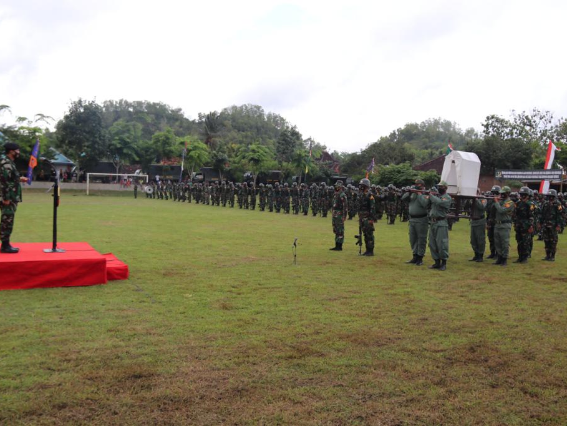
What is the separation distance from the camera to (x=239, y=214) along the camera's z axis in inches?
1011

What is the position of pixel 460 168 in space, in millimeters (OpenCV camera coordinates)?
(6083, -1531, 16317)

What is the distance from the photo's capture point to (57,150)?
51.2 m

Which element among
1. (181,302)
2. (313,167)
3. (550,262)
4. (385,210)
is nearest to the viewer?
(181,302)

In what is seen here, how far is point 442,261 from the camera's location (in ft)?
32.5

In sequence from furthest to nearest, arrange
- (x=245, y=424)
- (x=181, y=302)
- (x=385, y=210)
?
(x=385, y=210)
(x=181, y=302)
(x=245, y=424)

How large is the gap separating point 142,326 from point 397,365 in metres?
2.88

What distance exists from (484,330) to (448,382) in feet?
5.95

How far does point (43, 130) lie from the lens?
4982 cm

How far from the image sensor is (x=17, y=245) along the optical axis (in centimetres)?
841

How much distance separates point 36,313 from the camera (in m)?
5.85

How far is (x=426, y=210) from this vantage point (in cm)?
1047

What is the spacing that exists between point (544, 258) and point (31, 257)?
11.4 m

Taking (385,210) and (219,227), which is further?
(385,210)

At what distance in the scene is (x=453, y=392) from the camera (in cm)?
398

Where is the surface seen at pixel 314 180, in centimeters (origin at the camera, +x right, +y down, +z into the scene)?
(355, -372, 5538)

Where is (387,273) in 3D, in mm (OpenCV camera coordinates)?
(2019, 1178, 9231)

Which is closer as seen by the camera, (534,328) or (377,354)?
(377,354)

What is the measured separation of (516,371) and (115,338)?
4.02 m

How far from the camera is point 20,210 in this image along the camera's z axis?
22.5m

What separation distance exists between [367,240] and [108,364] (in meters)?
8.11

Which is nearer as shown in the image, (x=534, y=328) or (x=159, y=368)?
(x=159, y=368)

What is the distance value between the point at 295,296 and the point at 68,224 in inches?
485
